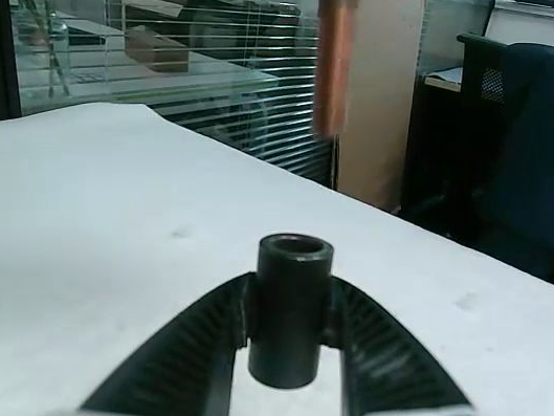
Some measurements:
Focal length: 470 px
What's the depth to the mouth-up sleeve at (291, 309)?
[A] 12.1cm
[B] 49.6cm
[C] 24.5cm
[A]
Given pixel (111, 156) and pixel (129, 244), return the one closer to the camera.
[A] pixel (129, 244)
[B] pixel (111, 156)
[A]
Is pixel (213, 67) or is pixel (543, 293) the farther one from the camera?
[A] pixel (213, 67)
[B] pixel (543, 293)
[A]
